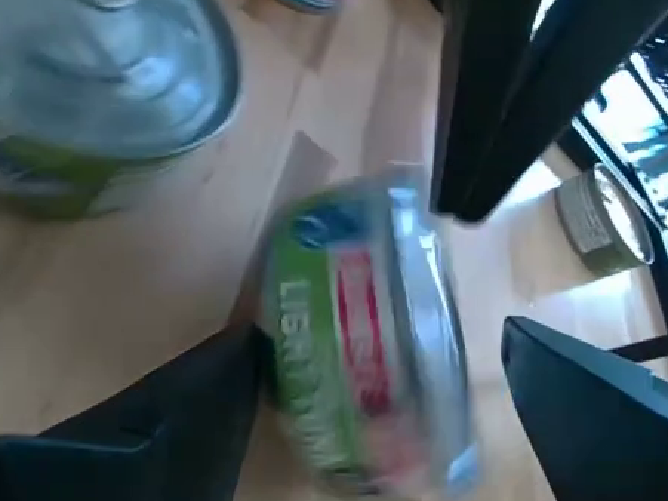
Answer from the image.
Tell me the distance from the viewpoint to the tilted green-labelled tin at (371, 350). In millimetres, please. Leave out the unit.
92
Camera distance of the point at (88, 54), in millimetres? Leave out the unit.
107
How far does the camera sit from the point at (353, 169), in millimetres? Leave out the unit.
211
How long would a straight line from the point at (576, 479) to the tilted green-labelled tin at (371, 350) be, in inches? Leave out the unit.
1.6
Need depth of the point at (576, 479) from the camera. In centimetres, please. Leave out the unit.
7.8
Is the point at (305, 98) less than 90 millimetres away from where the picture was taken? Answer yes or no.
No.
